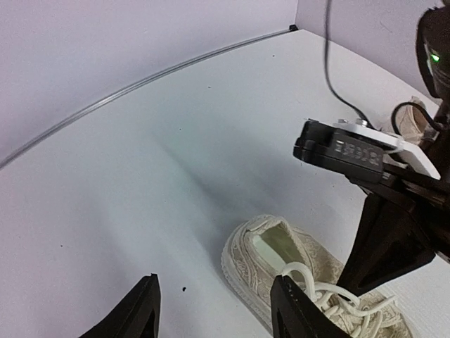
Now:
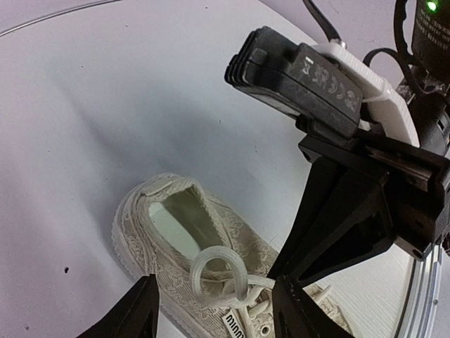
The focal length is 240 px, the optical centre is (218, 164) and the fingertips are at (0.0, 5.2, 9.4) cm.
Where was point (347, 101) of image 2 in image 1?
[371, 160]
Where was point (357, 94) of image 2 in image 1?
[379, 153]
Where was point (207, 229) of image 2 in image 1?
[292, 252]
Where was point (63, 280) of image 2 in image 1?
[181, 296]
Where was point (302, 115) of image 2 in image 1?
[344, 173]
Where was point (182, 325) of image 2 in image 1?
[269, 325]
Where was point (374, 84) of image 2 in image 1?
[390, 143]
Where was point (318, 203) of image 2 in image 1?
[367, 226]
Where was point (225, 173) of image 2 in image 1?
[308, 208]
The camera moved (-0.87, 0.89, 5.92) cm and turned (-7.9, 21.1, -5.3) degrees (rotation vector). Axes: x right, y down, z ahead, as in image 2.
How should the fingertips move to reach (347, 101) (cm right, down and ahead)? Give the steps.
In image 1: (371, 160)
Lens distortion: too large to triangulate
Estimated depth ≈ 7.9 cm
Right of the camera ≈ 4.8 cm
Down from the camera ≈ -2.4 cm
From the fingertips = (right, down, depth) − fingertips = (4.8, -2.4, 7.9) − (0.0, 5.2, 9.4) = (4.8, -7.6, -1.5) cm
Between the fingers? no
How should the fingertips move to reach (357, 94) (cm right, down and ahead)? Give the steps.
In image 1: (379, 153)
Lens distortion: too large to triangulate
Estimated depth ≈ 8.0 cm
Right of the camera ≈ 5.4 cm
Down from the camera ≈ -2.7 cm
From the fingertips = (right, down, depth) − fingertips = (5.4, -2.7, 8.0) − (0.0, 5.2, 9.4) = (5.4, -7.9, -1.4) cm
Between the fingers? no
